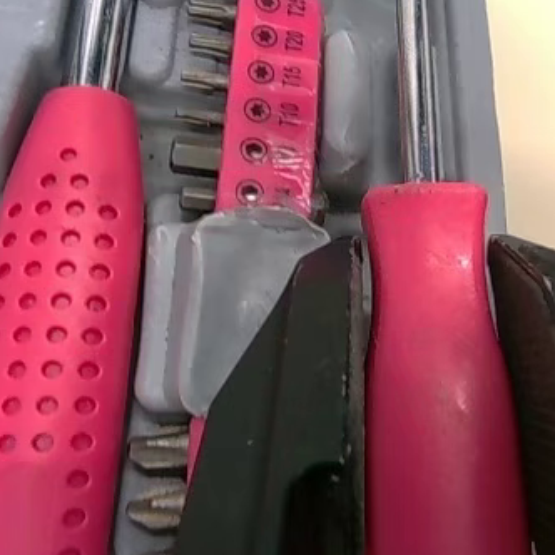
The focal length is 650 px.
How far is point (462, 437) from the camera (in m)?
0.073
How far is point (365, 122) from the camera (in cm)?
11.8
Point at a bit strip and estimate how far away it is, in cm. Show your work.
Location: (271, 94)
Endpoints: (226, 96), (319, 104)
Apparent span = √((319 − 226)² + (104 − 96)²) = 93 px
True span ≈ 1.6 cm
Distance from the camera = focal length × true span / apparent span = 650 × 1.6 / 93 = 11.2 cm
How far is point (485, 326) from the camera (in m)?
0.082
